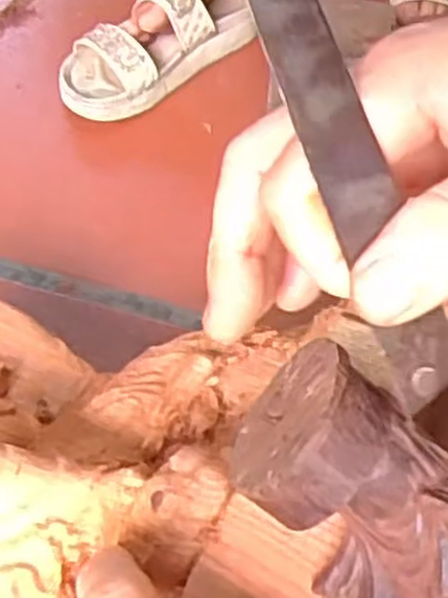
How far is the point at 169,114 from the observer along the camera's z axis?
699 mm

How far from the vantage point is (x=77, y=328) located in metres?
0.602

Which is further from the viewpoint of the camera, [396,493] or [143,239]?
[143,239]

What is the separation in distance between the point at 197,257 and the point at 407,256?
424mm

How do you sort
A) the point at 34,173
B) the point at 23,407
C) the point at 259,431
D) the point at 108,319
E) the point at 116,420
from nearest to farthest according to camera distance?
the point at 259,431
the point at 116,420
the point at 23,407
the point at 108,319
the point at 34,173

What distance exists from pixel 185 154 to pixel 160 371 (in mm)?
316

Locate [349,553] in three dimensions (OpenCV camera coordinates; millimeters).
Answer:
(37, 73, 243)

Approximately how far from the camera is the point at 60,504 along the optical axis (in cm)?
30.9

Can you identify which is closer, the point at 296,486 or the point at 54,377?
the point at 296,486

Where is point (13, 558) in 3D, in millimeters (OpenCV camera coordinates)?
(-74, 91, 308)

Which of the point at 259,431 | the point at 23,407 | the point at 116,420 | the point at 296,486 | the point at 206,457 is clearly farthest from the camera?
the point at 23,407

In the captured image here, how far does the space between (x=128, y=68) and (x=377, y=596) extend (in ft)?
1.798

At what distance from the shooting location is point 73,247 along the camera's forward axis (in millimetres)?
624

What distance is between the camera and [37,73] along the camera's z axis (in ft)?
2.426

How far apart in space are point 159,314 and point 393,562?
1.239ft

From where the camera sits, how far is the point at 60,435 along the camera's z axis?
1.262 feet

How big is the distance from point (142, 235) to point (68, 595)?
35.2 centimetres

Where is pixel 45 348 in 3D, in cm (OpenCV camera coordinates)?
(-9.8, 2.6, 46.1)

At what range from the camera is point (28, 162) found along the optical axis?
68.1 centimetres

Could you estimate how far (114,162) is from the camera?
0.674 meters

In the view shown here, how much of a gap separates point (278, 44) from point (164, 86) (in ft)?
1.821

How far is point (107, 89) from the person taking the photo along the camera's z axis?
2.296 feet

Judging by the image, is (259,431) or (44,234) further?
(44,234)
